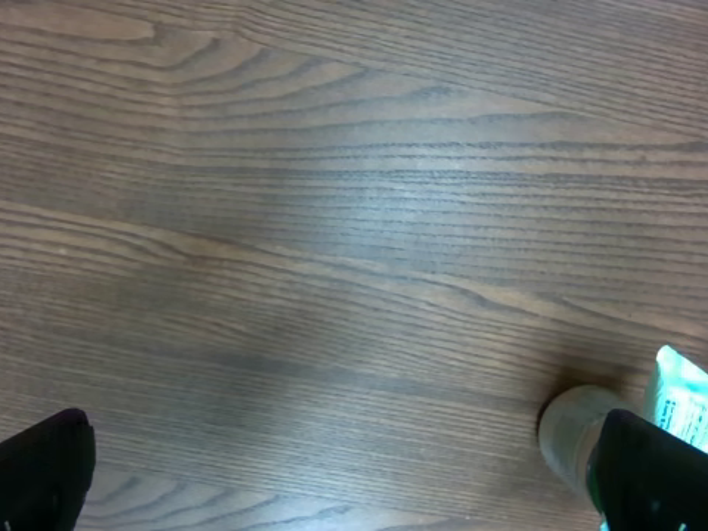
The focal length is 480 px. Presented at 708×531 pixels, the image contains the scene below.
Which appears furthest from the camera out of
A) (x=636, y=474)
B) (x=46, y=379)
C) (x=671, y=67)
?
(x=671, y=67)

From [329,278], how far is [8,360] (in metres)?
0.210

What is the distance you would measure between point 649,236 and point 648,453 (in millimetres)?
299

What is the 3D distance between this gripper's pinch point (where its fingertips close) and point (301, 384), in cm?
22.4

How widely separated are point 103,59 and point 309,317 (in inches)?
7.96

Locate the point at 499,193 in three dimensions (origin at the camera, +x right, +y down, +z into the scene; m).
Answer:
(0.094, -0.047, 0.315)

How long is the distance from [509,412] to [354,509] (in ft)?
0.408

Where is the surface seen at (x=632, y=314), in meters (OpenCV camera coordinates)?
(0.190, 0.034, 0.331)

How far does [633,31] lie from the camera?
0.315 metres

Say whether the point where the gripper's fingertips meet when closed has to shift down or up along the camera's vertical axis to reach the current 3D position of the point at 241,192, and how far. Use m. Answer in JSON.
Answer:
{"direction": "up", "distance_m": 0.080}

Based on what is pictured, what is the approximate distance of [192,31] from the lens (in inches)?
11.33

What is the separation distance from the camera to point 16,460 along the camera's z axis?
0.237 ft

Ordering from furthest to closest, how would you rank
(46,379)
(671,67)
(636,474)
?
(671,67) → (46,379) → (636,474)

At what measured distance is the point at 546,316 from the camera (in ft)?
1.067

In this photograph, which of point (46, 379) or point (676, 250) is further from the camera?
point (676, 250)

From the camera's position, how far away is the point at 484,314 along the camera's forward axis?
0.321 meters

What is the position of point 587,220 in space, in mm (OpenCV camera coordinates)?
(155, -30, 322)

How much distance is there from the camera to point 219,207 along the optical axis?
29.8cm

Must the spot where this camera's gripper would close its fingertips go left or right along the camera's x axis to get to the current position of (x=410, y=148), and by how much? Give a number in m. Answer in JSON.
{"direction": "right", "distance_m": 0.040}

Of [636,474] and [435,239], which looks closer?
[636,474]

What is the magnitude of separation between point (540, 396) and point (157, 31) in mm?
341

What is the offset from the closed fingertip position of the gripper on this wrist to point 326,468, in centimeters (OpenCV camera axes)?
(-1.4, 10.2, 22.4)

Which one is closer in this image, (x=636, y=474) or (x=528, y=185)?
(x=636, y=474)

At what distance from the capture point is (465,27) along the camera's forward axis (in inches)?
11.97

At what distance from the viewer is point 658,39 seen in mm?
318

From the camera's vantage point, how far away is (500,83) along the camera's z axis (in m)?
0.309

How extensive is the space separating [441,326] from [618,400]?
12.8cm
